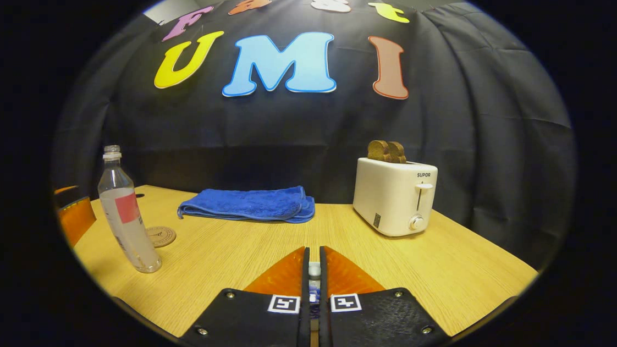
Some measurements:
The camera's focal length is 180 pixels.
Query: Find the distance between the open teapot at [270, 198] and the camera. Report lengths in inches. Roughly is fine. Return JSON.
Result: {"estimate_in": null}
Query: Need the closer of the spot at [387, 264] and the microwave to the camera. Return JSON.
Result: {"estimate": null}
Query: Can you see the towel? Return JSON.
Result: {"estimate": true}
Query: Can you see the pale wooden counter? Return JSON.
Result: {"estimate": true}
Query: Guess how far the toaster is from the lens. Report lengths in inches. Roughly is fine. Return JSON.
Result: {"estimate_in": 11}
